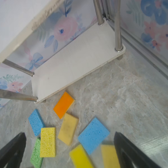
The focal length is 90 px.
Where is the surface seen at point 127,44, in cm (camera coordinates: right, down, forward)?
(19.4, -16.8, 46.6)

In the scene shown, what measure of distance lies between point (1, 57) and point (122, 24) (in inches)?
22.10

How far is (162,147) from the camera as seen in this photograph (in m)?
0.330

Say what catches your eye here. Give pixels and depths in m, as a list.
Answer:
- sponges (93,135): 0.392 m

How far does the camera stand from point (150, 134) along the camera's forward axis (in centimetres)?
34.8

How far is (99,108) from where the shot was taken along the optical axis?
0.426 metres

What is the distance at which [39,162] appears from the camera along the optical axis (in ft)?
1.433

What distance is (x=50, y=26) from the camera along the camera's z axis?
1.547 ft

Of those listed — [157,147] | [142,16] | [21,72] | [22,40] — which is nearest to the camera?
[22,40]

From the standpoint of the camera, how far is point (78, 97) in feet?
1.555

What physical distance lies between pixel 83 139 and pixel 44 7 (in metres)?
0.431

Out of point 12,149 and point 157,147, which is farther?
point 157,147

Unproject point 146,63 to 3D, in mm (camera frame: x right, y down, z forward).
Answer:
(238, -75, 409)

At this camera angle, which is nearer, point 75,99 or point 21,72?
point 75,99

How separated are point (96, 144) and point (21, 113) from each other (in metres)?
0.529

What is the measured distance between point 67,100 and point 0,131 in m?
0.642

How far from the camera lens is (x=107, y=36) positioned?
426mm

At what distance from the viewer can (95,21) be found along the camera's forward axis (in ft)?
1.864
